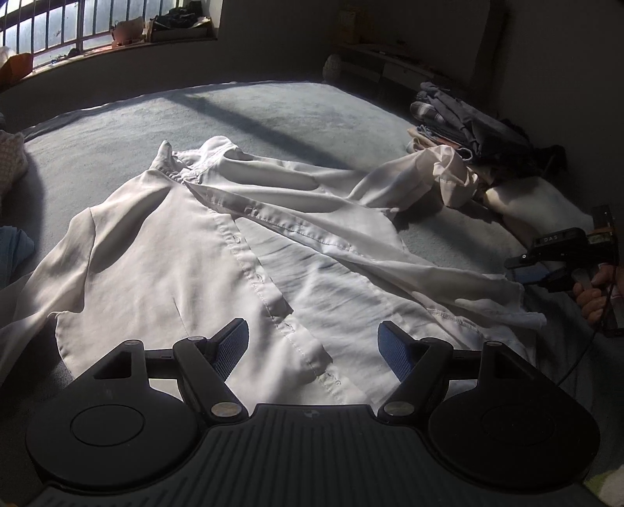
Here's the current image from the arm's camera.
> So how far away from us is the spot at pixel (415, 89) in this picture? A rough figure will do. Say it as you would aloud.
one hundred twenty-one centimetres
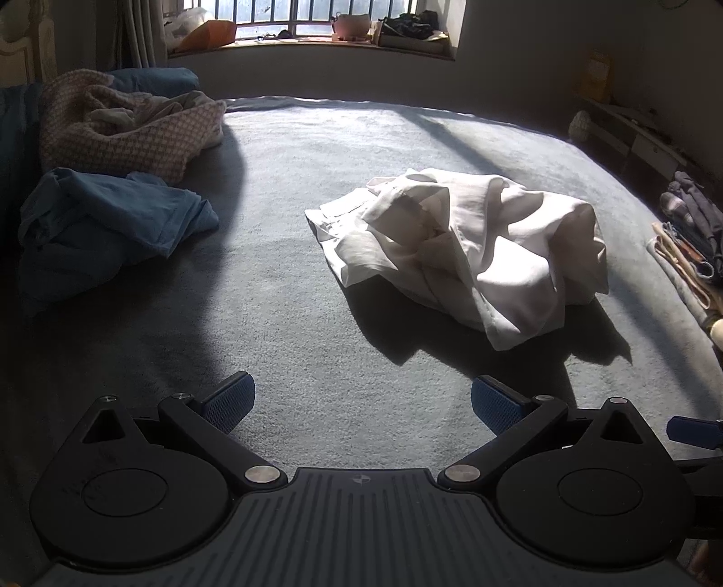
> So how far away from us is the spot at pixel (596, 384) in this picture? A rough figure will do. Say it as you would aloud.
twenty-eight centimetres
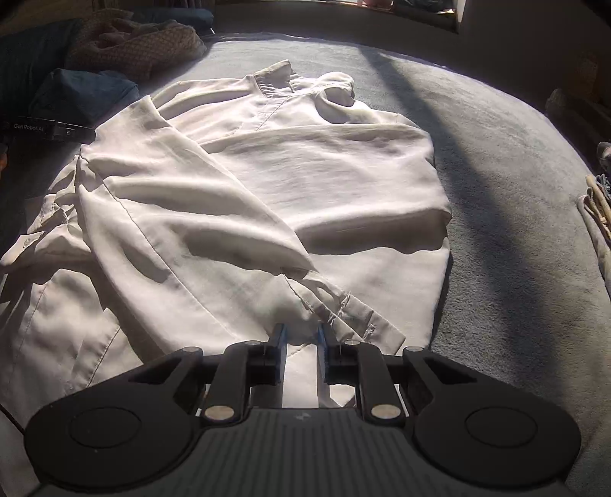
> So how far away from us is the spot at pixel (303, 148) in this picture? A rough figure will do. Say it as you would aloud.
twenty-six centimetres
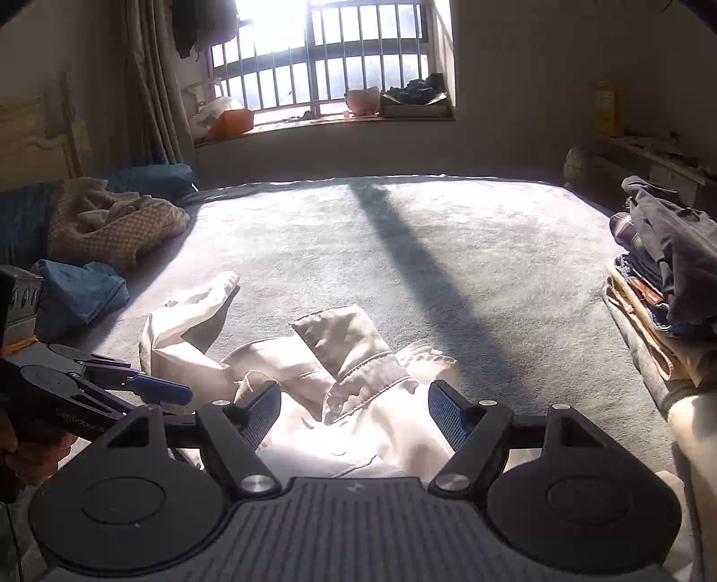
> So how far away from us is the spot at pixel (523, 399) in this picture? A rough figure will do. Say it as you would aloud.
twenty-six centimetres
